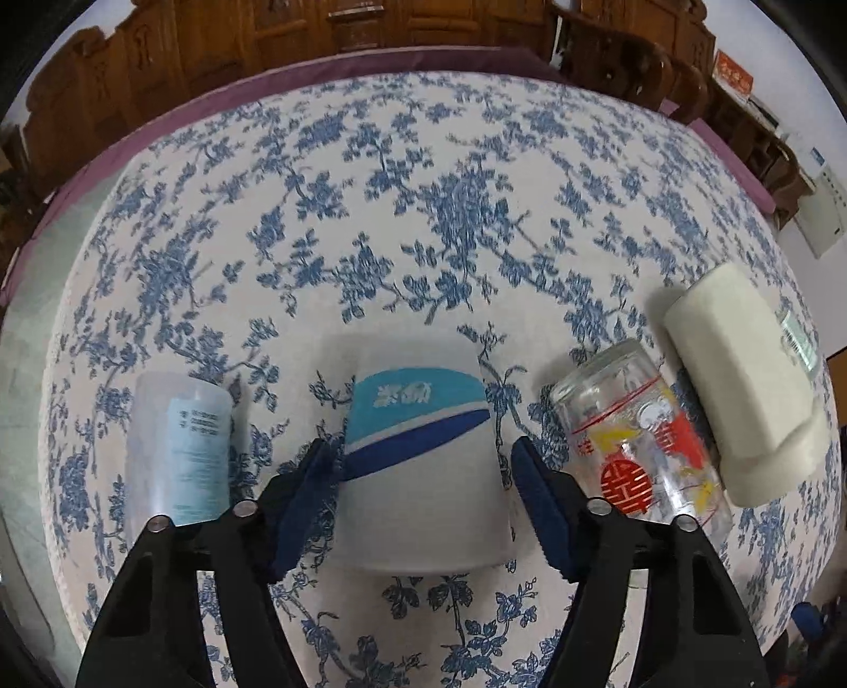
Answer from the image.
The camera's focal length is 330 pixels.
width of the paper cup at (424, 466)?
approximately 49 millimetres

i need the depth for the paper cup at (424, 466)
approximately 89 millimetres

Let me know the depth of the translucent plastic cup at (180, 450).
approximately 103 millimetres

